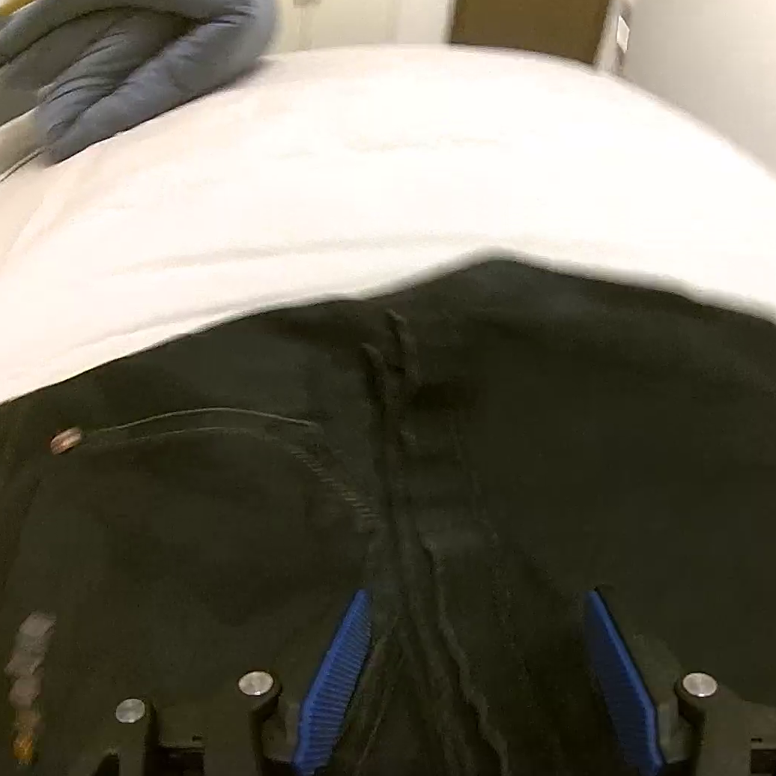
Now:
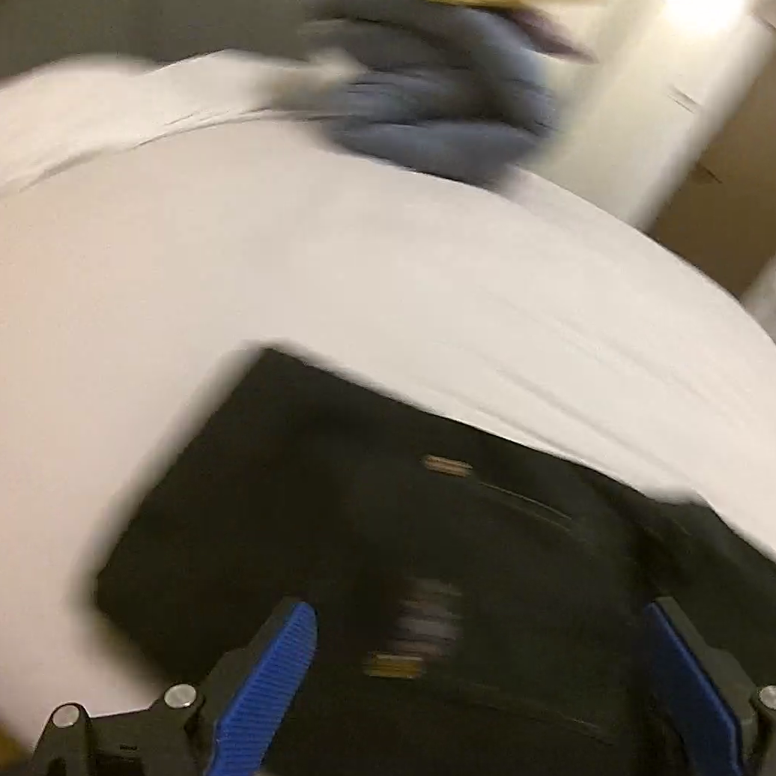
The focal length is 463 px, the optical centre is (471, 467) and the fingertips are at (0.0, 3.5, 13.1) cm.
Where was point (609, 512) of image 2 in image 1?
[313, 355]
